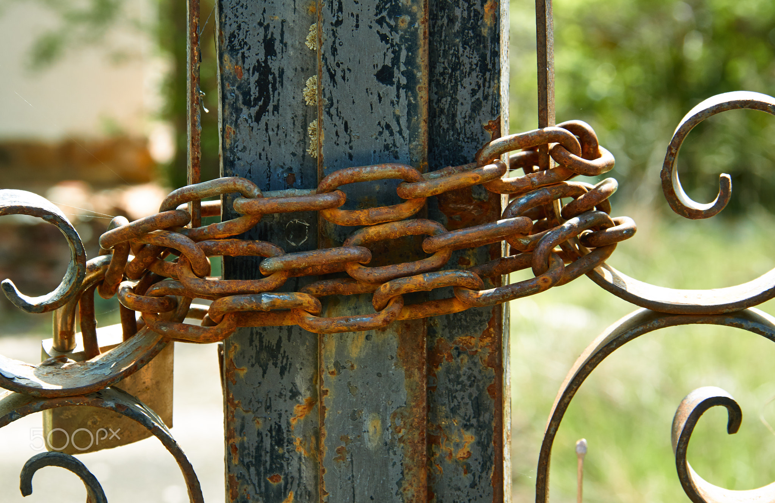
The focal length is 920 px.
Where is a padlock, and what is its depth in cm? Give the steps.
Pixel: (138, 384)
Edges: (87, 274), (108, 447)
Size in pixels = sqrt((108 - 87)**2 + (447 - 274)**2) = 174 px
True size ~ 7.0 cm
Depth = focal length * true size / size in pixels = 920 * 7.0 / 174 = 37.0 cm
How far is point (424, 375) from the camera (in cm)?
33.2
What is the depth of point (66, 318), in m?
0.36
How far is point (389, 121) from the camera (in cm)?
32.3
